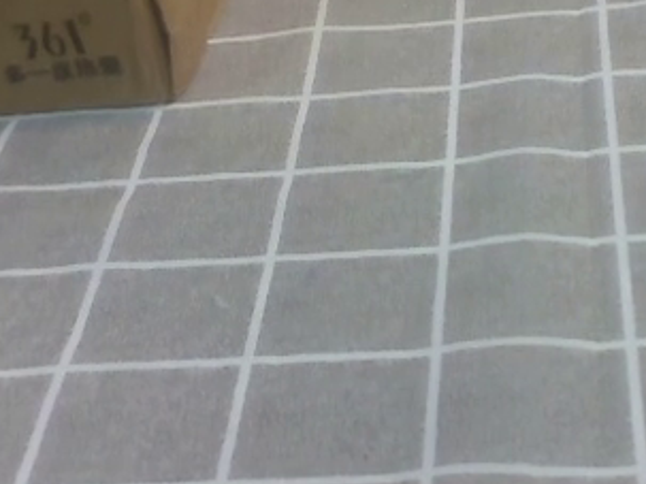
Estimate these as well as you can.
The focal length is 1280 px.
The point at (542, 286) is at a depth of 32.9 centimetres.
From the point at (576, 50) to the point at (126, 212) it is 15.1 centimetres.
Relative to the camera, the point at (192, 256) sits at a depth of 36.2 centimetres.
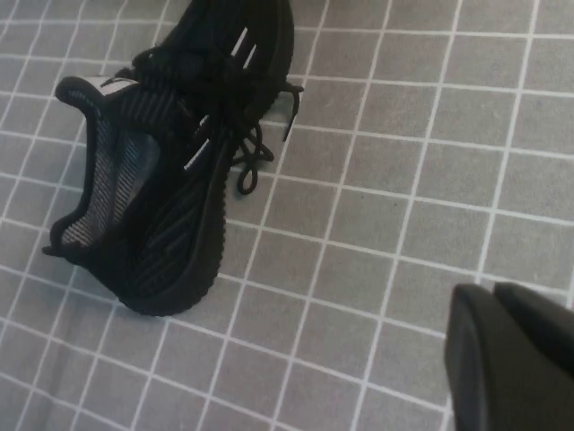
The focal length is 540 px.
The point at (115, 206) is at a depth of 34.6 centimetres.
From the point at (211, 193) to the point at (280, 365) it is 12.3 centimetres.
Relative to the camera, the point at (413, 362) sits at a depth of 31.7 centimetres.
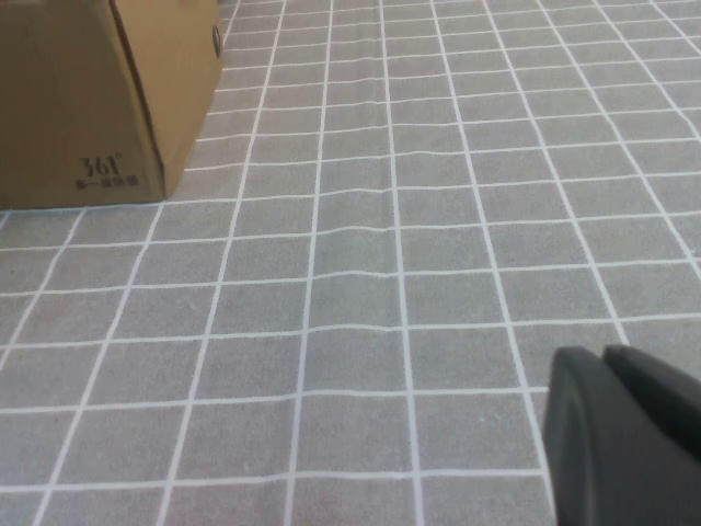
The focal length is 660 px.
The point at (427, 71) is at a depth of 52.5 centimetres.
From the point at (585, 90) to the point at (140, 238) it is 32.9 centimetres.
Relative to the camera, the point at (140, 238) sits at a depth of 38.5 centimetres.
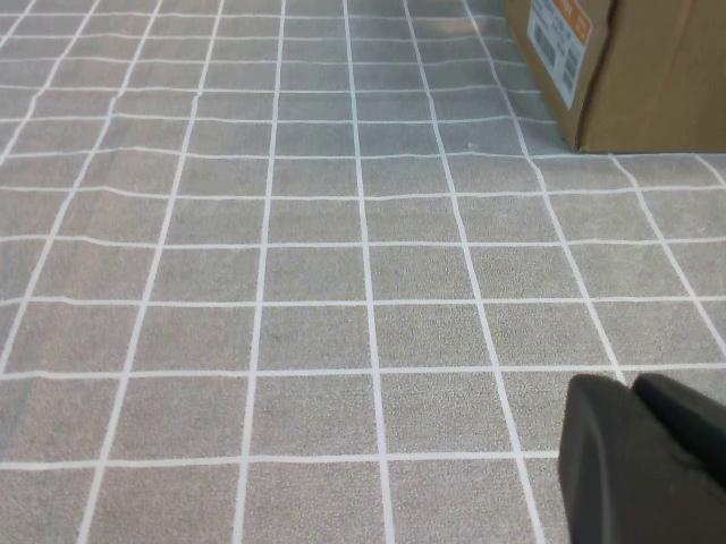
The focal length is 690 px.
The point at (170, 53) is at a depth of 47.2 centimetres.
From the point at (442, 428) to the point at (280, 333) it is 7.8 centimetres.
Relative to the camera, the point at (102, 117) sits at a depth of 40.8 centimetres.
